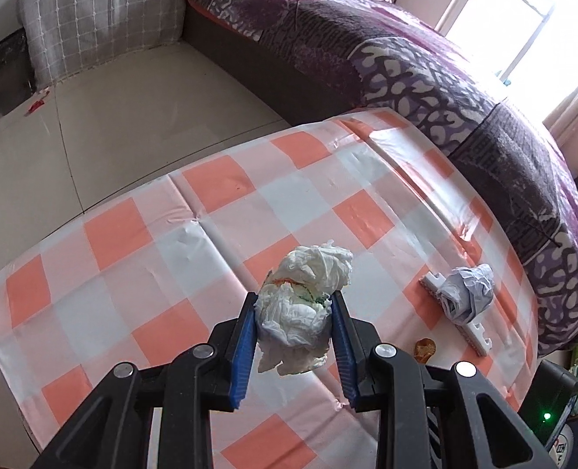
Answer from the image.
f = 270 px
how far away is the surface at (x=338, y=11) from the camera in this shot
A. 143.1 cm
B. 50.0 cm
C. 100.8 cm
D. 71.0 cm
B
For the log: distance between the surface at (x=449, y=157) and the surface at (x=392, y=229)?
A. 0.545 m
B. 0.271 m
B
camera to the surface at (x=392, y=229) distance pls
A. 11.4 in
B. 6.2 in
A
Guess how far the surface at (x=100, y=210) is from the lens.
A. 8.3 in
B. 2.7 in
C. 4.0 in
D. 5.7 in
A
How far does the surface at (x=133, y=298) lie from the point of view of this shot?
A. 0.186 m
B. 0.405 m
A
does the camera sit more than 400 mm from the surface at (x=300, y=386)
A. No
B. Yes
A
